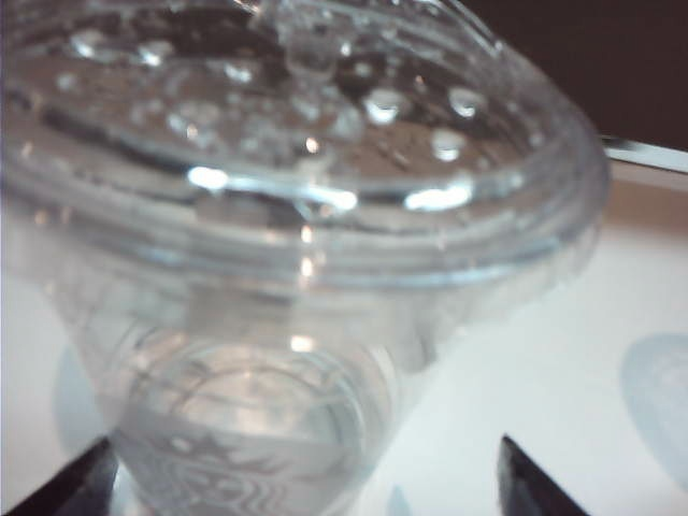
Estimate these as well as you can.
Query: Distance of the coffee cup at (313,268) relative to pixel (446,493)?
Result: About 0.109 m.
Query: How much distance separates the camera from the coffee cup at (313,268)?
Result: About 0.225 m.
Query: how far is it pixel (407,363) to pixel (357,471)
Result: About 0.051 m.
